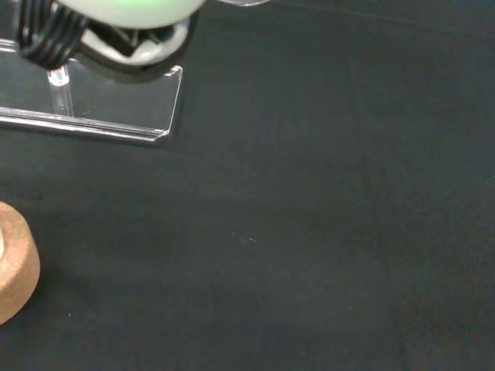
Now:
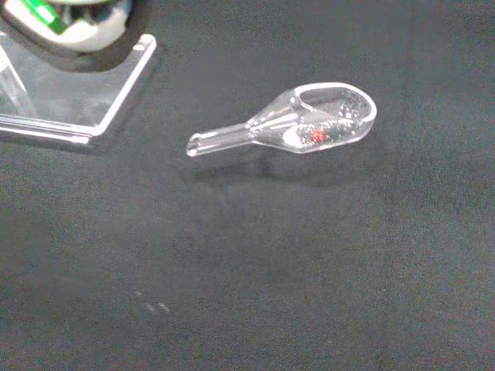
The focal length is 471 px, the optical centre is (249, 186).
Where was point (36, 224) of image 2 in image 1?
[144, 197]
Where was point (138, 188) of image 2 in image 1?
[210, 171]
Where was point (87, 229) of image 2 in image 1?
[184, 198]
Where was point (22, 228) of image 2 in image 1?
[133, 200]
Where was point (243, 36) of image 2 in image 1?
[246, 68]
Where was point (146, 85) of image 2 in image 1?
[187, 100]
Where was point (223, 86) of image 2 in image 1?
[245, 103]
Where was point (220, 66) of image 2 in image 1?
[237, 88]
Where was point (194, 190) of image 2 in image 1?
[250, 171]
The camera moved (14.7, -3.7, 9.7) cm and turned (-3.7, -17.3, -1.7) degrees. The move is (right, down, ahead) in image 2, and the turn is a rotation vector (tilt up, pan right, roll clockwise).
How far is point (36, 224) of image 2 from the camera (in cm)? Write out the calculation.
Same point in image 1: (144, 197)
Lens distortion: small
Without the rotation = (144, 197) rotated by (3.7, 17.3, 1.7) degrees = (288, 165)
Parallax in x = 288 - 36 = 252 px
Pixels from centre = 288 - 249 = 39 px
Depth = (focal length · move right - pixels from centre · move ahead) / parallax = (471 · 14.7 - 39 · 9.7) / 252 = (6923.7 - 378.3) / 252 = 6545.4 / 252 = 26.0 cm
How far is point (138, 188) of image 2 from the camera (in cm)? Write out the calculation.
Same point in image 1: (210, 171)
Lens distortion: small
Without the rotation = (210, 171) rotated by (3.7, 17.3, 1.7) degrees = (355, 141)
Parallax in x = 355 - 138 = 217 px
Pixels from centre = 355 - 249 = 106 px
Depth = (focal length · move right - pixels from centre · move ahead) / parallax = (471 · 14.7 - 106 · 9.7) / 217 = (6923.7 - 1028.2) / 217 = 5895.5 / 217 = 27.2 cm
